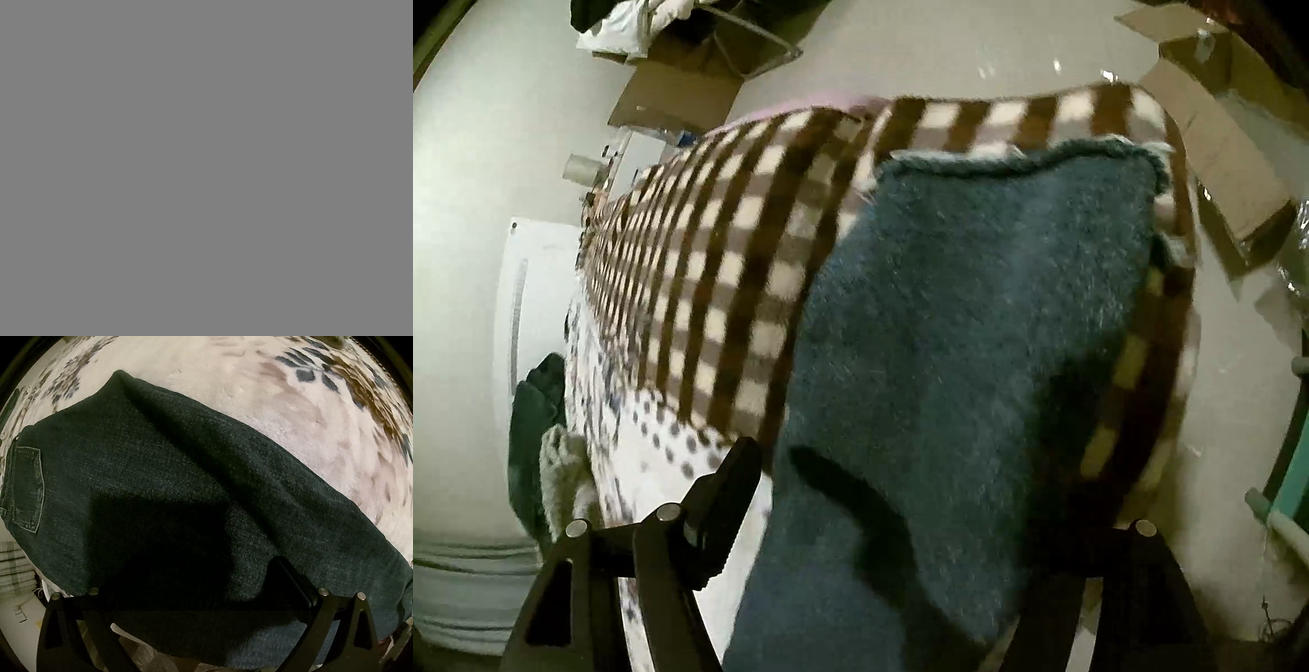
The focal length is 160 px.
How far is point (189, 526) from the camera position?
129 mm

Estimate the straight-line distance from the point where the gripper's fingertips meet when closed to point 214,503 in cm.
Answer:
4.1

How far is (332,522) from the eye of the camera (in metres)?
0.14

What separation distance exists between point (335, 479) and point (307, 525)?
0.09 metres

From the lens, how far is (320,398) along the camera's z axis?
15.6 centimetres

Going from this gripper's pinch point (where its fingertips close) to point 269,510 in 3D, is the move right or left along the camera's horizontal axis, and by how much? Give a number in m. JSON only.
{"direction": "right", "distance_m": 0.051}

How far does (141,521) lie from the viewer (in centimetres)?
12.5

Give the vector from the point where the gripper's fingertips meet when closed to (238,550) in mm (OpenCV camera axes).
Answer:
(24, -1, 0)

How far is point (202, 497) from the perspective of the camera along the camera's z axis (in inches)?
5.13

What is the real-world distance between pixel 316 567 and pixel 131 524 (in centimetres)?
18.9

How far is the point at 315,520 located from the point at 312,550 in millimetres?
32

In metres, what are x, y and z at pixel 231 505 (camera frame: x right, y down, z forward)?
(0.018, -0.004, 0.133)

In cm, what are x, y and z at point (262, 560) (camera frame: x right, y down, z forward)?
(4.7, 4.5, 13.1)

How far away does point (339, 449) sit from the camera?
0.16m

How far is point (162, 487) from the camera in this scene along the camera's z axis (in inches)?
4.99

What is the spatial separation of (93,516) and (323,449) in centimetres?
27.5

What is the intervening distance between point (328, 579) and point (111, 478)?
0.25 meters

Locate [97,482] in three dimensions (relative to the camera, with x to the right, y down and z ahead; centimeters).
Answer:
(-11.0, -2.7, 12.1)

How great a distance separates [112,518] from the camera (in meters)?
0.12

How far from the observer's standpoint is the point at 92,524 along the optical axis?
0.395ft
